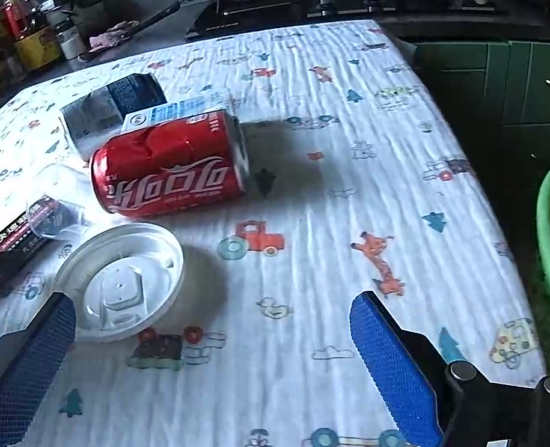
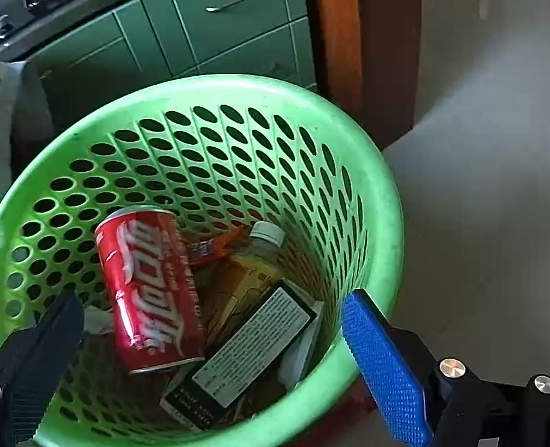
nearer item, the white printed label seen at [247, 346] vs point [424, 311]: the white printed label seen at [247, 346]
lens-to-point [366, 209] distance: 0.196 m
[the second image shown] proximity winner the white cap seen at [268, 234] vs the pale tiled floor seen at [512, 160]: the white cap
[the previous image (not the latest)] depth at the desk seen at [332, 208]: 0.263 m
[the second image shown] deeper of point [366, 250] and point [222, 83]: point [222, 83]
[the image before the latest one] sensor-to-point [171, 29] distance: 0.794 m
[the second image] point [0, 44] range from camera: 0.506 m
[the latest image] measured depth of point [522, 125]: 1.231 m
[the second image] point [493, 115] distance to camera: 1.273 m
